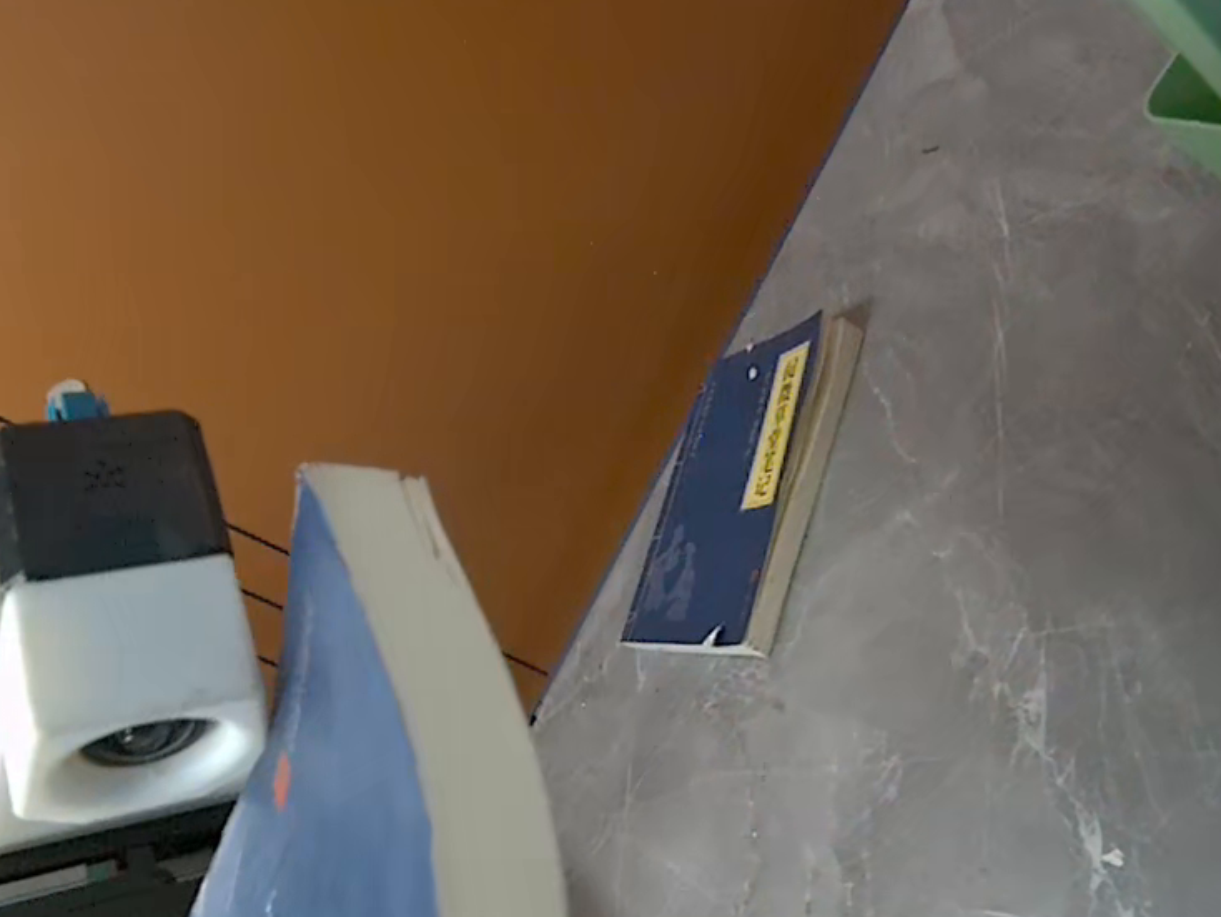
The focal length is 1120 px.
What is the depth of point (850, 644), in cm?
55.7
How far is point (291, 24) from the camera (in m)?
0.666
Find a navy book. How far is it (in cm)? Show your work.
Position in the image: (772, 400)
Edges: (693, 647), (789, 329)
Apparent size = sqrt((789 - 693)^2 + (647 - 329)^2) = 332 px
Physical size: about 18.6 cm
Depth = focal length * physical size / apparent size = 1120 * 18.6 / 332 = 62.7 cm
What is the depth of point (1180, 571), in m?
0.426
